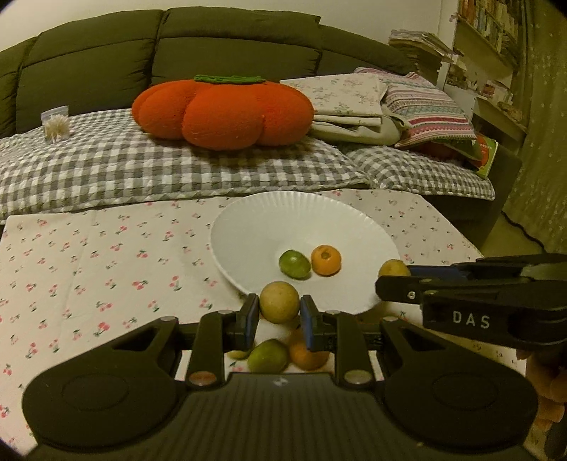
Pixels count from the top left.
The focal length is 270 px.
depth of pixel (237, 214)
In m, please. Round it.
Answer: 0.31 m
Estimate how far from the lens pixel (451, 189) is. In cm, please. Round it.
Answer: 58 cm
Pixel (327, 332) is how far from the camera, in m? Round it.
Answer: 0.10 m
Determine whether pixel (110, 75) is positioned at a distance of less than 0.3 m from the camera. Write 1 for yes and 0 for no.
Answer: 0
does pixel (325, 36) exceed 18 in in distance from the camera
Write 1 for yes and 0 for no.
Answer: 1
